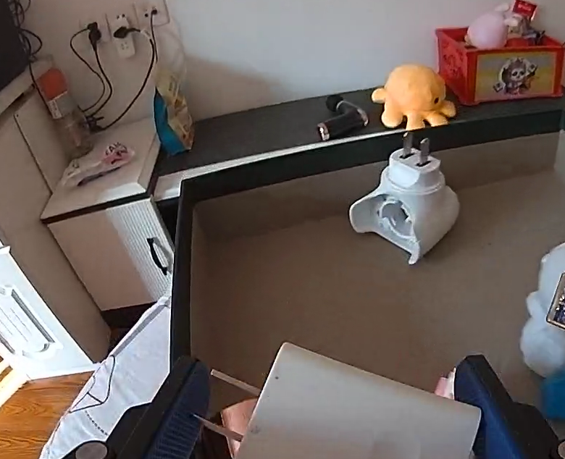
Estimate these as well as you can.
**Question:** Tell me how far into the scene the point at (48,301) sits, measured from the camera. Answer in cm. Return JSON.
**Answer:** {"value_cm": 96.3}

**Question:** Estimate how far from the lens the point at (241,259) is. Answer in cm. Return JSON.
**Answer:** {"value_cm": 28.8}

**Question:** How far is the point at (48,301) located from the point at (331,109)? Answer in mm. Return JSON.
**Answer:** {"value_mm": 862}

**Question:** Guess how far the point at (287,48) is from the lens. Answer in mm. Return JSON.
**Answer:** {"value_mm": 1176}

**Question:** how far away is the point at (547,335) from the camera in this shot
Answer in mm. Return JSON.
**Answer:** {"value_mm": 173}

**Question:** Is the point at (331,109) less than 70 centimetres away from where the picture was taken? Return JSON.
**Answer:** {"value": false}

